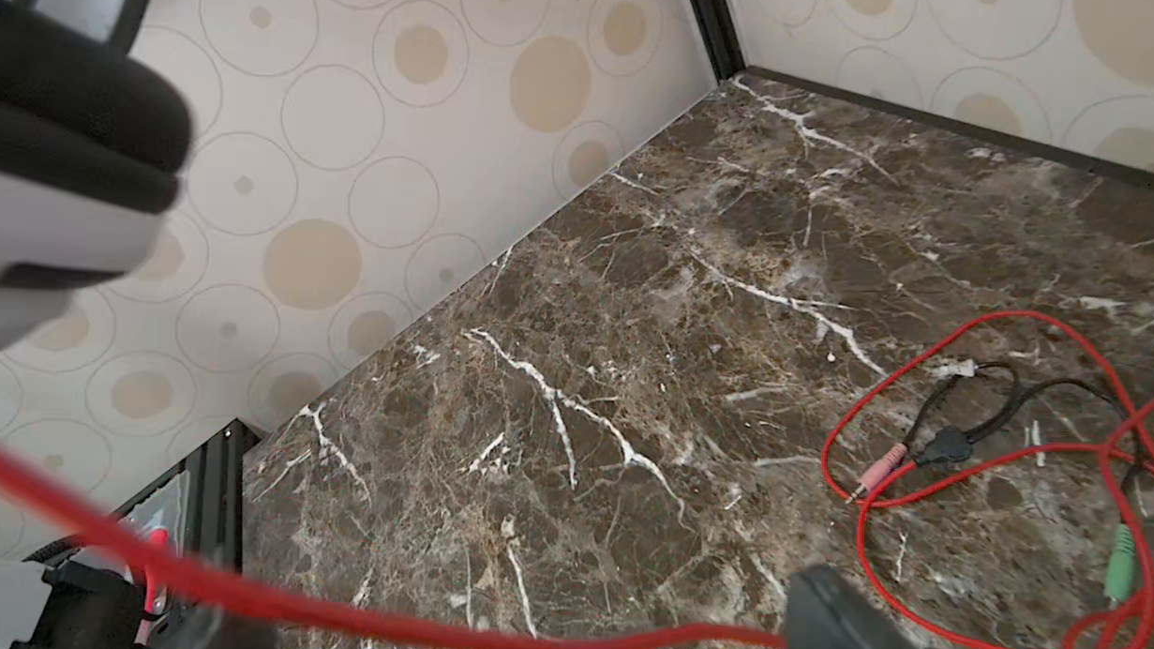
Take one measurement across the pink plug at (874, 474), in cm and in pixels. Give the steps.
Actual size ≈ 4.5 cm
Opposite edges: (850, 499), (905, 444)
Apparent size = √((905 − 850)² + (499 − 444)²) = 78 px
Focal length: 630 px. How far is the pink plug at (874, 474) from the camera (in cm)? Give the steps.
Depth = focal length × actual size / apparent size = 630 × 4.5 / 78 = 36.3 cm
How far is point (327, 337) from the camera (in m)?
0.752
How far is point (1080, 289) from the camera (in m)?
0.389
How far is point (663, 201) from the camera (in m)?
0.652
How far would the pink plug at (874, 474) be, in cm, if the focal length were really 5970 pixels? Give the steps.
Depth = focal length × actual size / apparent size = 5970 × 4.5 / 78 = 344.4 cm
